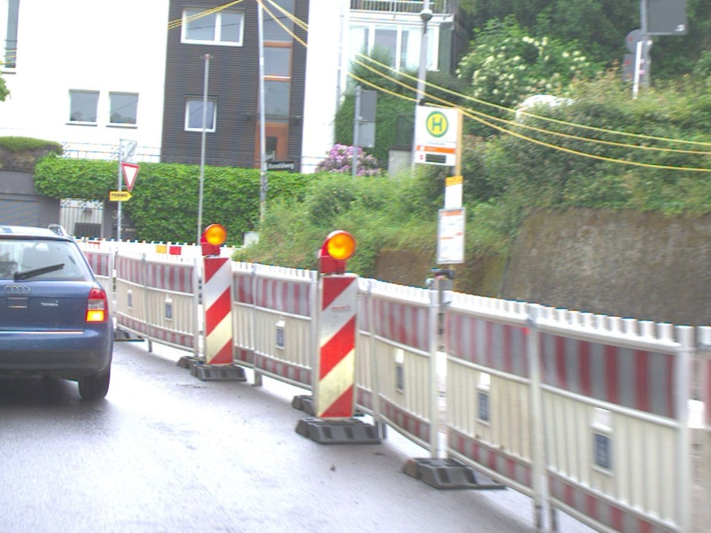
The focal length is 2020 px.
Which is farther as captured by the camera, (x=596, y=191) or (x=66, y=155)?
(x=66, y=155)

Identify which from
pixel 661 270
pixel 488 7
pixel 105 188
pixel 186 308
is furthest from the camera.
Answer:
pixel 488 7

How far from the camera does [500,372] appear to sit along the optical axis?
11.0 meters

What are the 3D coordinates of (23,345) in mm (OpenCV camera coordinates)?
(-2521, 592, 15204)

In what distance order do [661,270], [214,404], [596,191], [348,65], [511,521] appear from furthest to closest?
[348,65] → [596,191] → [661,270] → [214,404] → [511,521]

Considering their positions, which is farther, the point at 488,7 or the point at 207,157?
the point at 488,7

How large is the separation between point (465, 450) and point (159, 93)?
45115mm

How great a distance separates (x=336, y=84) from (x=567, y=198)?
85.7 feet

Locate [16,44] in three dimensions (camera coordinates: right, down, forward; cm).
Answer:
(-950, -620, 5624)

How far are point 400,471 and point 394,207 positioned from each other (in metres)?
24.4

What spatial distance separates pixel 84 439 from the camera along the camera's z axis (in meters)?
13.3

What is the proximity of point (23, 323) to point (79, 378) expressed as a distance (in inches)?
41.6

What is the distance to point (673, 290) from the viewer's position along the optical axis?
27736 mm

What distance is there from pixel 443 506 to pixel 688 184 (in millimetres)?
18068

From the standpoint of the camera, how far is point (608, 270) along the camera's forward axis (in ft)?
96.9

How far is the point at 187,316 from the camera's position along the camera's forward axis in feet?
69.8

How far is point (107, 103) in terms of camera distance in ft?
199

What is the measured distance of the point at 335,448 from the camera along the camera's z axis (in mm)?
13777

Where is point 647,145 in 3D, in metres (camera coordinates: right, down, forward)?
(4.25, -1.75, 29.50)

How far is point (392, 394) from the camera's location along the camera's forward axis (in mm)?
14243

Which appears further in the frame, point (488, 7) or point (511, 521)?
point (488, 7)

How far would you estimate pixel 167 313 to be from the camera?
73.3ft

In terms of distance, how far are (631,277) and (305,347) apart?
12.7 meters
